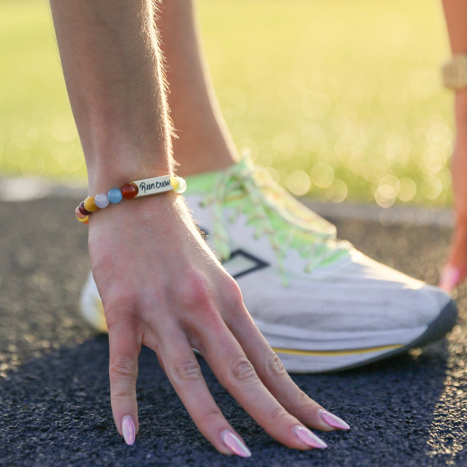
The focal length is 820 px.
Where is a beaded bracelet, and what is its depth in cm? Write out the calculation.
Position in the image: (130, 194)
Edges: (74, 210), (182, 179)
Size in pixels = √((182 − 74)² + (210 − 179)²) = 112 px
Actual size ≈ 6.1 cm
Depth = focal length × actual size / size in pixels = 820 × 6.1 / 112 = 44.7 cm
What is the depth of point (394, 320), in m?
0.533
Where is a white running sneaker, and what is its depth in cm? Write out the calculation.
Position in the image: (305, 279)
Edges: (187, 203), (431, 341)
Size in pixels = √((431 − 187)² + (341 − 203)²) = 280 px
Actual size ≈ 19.1 cm
Depth = focal length × actual size / size in pixels = 820 × 19.1 / 280 = 55.9 cm
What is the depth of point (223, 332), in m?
0.428
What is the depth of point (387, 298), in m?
0.544
